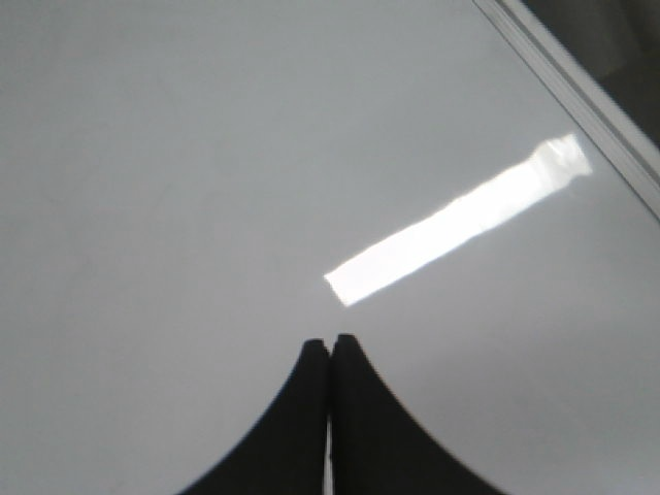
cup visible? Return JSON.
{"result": false}
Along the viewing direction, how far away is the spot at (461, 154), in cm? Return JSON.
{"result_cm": 28.5}
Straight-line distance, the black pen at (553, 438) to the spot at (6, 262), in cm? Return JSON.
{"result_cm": null}
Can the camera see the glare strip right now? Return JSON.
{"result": true}
